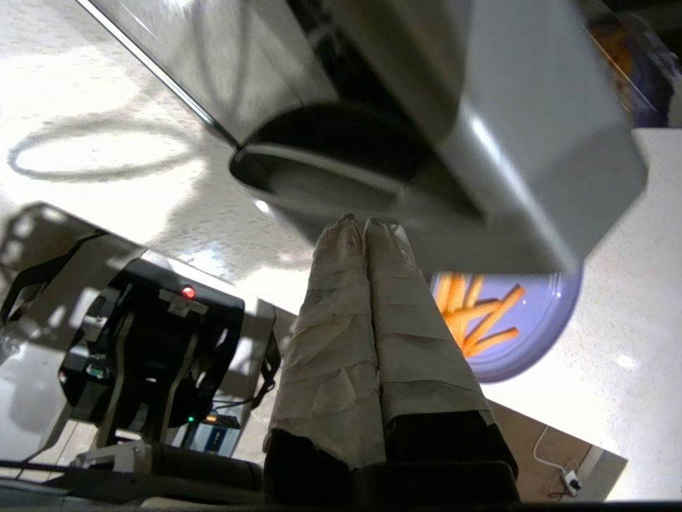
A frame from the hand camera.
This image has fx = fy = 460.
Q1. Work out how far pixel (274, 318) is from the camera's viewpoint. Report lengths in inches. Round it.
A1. Around 42 in.

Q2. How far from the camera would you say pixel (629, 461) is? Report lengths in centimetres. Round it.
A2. Around 75 cm.

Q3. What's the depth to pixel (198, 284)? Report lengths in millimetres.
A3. Around 956 mm.

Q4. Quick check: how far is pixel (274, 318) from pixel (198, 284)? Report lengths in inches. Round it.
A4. Around 8 in.

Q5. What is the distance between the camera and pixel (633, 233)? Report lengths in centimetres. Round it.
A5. Around 60 cm.

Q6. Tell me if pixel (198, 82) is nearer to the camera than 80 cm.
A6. Yes.

